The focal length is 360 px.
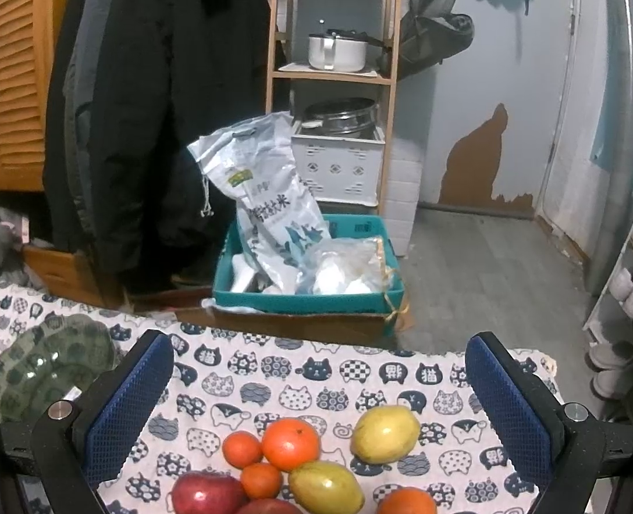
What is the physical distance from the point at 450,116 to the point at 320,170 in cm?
99.5

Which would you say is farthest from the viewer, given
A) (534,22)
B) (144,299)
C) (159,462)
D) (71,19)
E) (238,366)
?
(534,22)

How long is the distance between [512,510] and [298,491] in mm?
250

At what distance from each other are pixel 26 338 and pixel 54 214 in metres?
0.39

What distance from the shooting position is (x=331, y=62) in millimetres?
753

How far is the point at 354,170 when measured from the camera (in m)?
0.82

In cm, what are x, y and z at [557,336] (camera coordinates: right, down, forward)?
(82.3, 28.8, 101.5)

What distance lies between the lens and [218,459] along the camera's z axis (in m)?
0.36

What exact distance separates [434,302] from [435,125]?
0.85 meters

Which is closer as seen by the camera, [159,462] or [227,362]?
[159,462]

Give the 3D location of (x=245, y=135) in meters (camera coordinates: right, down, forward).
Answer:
(-0.136, -0.232, 0.650)

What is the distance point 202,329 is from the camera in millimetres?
507

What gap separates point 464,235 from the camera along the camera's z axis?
5.076ft

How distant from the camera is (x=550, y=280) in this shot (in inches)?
50.37

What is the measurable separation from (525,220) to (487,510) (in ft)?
5.79

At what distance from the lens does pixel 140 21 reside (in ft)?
1.73

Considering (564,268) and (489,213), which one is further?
(489,213)

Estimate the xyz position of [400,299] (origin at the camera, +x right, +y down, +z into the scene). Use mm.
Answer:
(156, 79, 653)

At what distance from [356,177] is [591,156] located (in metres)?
1.29

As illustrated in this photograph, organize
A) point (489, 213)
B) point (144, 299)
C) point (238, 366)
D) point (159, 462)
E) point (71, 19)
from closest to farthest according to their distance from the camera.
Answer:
point (159, 462), point (238, 366), point (71, 19), point (144, 299), point (489, 213)

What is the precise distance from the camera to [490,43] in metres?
1.26

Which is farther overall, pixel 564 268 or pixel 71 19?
pixel 564 268

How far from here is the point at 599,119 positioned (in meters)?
1.17
